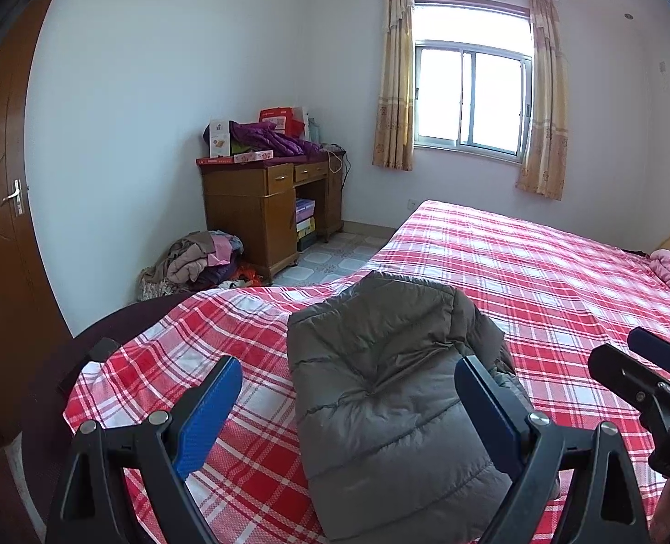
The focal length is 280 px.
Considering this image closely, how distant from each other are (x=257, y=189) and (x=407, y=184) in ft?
3.795

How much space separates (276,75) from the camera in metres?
1.773

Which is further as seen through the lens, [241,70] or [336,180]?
[336,180]

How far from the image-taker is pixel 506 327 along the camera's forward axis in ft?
1.386

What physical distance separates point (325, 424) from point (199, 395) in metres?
0.149

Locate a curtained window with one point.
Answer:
[473, 96]

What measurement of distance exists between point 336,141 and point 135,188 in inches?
60.20

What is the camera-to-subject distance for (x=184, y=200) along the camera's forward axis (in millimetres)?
1442

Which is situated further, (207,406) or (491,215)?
(491,215)

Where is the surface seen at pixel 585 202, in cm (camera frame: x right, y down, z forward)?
(179.7, -52.0, 139.9)

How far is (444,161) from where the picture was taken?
1.831 m

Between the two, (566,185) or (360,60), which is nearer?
(566,185)

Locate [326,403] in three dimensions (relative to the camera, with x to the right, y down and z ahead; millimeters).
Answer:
(-8, 110, 220)

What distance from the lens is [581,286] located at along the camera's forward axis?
0.555 meters

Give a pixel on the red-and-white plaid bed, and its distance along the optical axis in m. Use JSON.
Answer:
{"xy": [551, 275], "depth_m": 0.606}

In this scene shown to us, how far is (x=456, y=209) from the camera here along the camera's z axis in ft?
3.997

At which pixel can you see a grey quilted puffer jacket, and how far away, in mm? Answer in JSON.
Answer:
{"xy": [390, 404], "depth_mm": 214}

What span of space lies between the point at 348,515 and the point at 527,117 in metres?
2.268

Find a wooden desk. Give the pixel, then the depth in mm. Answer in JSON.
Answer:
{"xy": [270, 202], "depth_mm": 1430}

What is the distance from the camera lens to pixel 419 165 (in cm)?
191.5

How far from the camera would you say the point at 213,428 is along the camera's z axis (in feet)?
0.271
